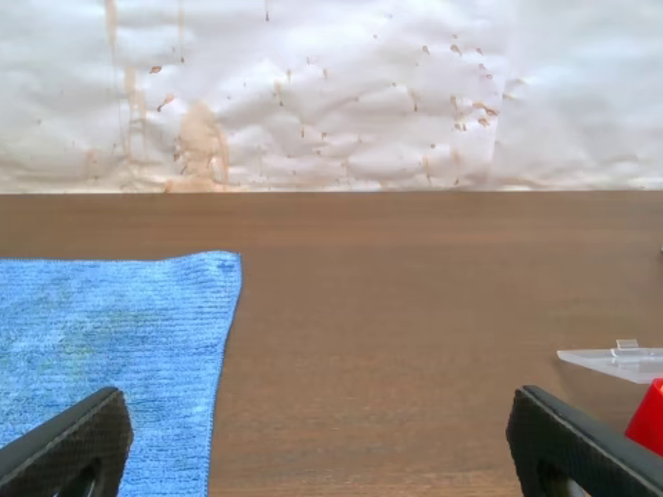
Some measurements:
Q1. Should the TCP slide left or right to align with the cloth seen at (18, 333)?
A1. left

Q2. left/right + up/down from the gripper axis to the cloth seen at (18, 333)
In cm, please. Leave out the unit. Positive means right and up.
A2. [-24.5, -14.4]

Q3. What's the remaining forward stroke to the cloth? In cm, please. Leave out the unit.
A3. 20.1

